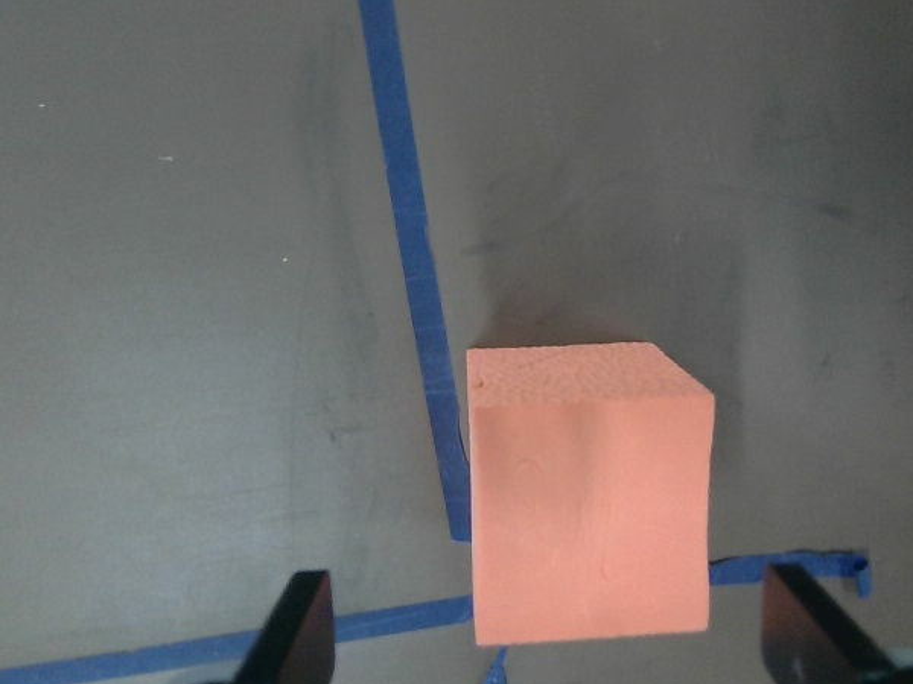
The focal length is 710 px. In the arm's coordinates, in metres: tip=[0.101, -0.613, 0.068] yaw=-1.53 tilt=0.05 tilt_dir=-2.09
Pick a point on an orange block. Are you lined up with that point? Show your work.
Orange block: at (591, 493)
Spot straight below the gripper: (536, 556)
Offset right in the picture ≈ 0.014 m
Offset up in the picture ≈ 0.016 m
Picture right, in the arm's axes = (cos(yaw), sin(yaw)) = (cos(-1.53), sin(-1.53)) = (0.041, -0.999)
Picture up, in the arm's axes = (-sin(yaw), cos(yaw)) = (0.999, 0.041)
Move = offset right × picture right + offset up × picture up = 0.014 × (0.041, -0.999) + 0.016 × (0.999, 0.041) = (0.017, -0.013) m
Goal = tip + move = (0.101, -0.613) + (0.017, -0.013) = (0.118, -0.626) m
Distance to move = √(0.017² + (-0.013)²) = 0.021 m
Lined up (within 0.02 m)? 0.021 ≥ 0.02, so no
